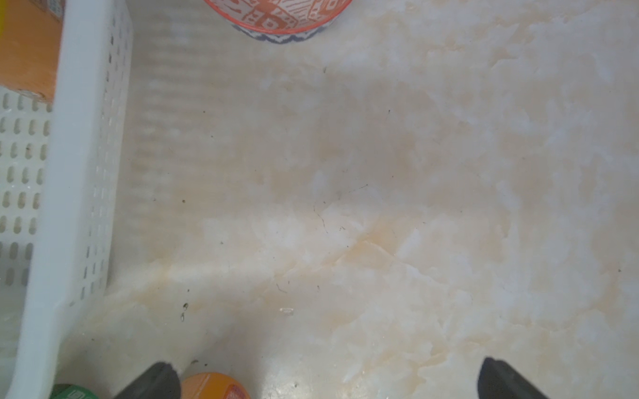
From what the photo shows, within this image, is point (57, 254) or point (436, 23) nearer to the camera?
point (57, 254)

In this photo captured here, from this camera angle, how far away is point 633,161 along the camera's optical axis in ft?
0.826

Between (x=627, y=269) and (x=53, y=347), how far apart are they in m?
0.369

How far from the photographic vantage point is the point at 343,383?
23.3 centimetres

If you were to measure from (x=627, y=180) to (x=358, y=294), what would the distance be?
24.0 centimetres

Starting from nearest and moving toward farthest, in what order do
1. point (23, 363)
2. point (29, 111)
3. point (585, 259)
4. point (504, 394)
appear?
1. point (504, 394)
2. point (23, 363)
3. point (29, 111)
4. point (585, 259)

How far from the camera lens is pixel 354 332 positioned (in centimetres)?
23.4

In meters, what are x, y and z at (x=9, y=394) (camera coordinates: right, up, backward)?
(-0.113, -0.066, -0.123)

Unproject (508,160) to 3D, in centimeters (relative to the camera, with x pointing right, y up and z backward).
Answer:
(15.1, 2.9, -24.5)

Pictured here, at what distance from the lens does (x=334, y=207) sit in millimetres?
236

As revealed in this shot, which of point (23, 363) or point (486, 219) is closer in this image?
point (23, 363)

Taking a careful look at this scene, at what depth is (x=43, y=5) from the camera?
0.533 feet

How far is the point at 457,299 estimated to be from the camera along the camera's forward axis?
0.239 m

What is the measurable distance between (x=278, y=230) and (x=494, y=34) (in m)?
0.228

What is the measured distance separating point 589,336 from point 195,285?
0.302 meters

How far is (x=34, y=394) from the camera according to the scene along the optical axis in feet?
0.404

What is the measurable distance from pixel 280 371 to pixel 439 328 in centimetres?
11.9

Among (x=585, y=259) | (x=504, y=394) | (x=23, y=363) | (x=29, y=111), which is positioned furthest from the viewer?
(x=585, y=259)

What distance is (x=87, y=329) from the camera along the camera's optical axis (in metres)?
0.224

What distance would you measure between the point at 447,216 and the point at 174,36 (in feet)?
0.792

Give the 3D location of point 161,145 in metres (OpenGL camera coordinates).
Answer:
(-0.113, 0.037, -0.230)

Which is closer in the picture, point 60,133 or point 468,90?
point 60,133

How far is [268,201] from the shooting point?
233 millimetres
